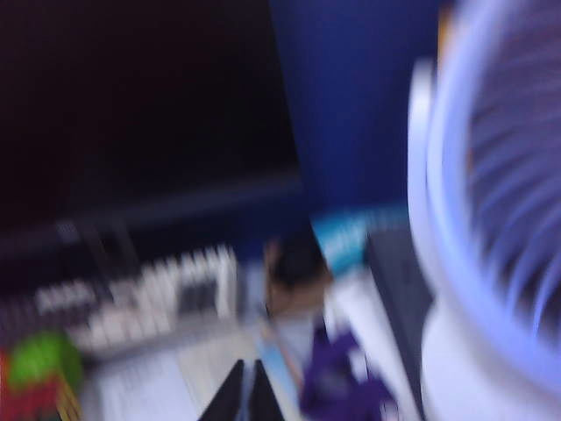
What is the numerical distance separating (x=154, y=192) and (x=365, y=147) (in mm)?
331

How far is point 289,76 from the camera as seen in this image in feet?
1.917

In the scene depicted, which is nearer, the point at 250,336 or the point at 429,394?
the point at 429,394

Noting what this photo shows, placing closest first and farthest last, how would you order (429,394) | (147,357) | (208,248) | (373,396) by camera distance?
(429,394) → (373,396) → (147,357) → (208,248)

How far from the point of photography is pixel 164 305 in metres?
0.565

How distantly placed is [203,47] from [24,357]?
412 millimetres

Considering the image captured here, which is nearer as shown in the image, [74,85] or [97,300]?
[74,85]

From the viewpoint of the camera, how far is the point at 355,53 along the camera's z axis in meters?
0.579

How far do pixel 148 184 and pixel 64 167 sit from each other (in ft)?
0.319

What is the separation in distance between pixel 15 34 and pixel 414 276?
49.2cm

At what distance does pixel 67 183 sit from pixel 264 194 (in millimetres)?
239

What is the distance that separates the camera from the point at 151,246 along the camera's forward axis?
67.2cm

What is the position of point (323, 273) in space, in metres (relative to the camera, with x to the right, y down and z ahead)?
(0.054, 0.093, 0.576)

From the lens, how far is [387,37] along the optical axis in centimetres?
57.8

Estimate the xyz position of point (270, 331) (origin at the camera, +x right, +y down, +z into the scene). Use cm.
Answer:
(-2.0, 15.9, 51.5)

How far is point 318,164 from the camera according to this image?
25.17 inches

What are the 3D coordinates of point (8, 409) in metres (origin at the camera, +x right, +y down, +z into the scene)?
(-0.290, 0.209, 0.413)

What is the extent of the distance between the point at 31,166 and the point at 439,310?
0.471 meters

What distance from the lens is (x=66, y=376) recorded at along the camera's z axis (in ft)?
1.512

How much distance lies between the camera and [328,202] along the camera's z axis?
66.8cm

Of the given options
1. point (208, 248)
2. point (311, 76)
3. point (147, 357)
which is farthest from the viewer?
point (208, 248)

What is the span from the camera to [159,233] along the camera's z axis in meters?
0.665

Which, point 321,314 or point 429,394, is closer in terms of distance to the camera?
point 429,394
